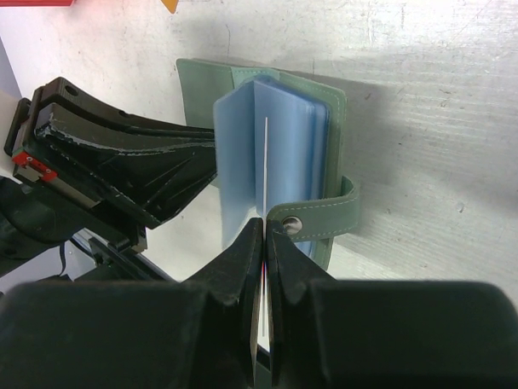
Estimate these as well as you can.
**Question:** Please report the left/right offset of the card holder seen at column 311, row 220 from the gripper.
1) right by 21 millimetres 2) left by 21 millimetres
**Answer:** 1)

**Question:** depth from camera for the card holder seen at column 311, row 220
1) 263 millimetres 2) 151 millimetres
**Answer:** 2)

